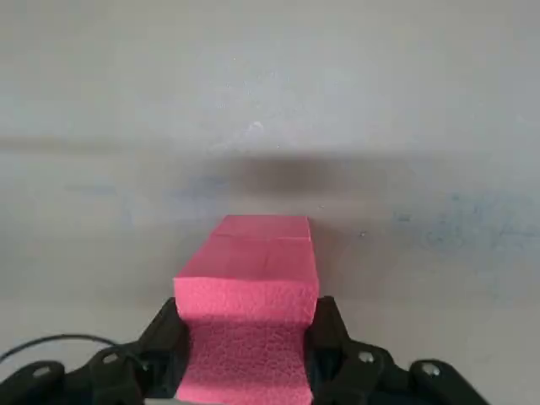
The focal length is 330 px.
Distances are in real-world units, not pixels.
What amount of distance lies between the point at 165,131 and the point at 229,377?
0.179 meters

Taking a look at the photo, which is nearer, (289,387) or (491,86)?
(289,387)

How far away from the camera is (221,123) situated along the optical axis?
0.238 meters

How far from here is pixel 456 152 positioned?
235mm

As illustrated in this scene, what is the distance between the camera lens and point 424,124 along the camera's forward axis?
0.232 meters

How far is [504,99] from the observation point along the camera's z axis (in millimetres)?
227

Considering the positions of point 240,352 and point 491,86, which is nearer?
point 240,352

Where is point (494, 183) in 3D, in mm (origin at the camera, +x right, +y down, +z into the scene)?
(163, -17, 238)

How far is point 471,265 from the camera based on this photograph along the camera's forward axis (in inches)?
9.85

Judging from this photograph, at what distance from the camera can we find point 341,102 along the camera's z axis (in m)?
0.232

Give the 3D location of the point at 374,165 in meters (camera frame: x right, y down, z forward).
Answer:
(0.074, -0.030, 0.239)

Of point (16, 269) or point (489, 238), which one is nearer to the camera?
point (489, 238)

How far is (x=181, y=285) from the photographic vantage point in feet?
0.400

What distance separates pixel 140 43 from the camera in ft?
0.755

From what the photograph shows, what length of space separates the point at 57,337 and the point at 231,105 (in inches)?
9.65

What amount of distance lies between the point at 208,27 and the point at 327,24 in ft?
0.271

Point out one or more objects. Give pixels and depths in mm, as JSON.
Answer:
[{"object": "red block", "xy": [248, 296], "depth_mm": 121}]

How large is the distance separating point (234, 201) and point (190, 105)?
0.077 meters
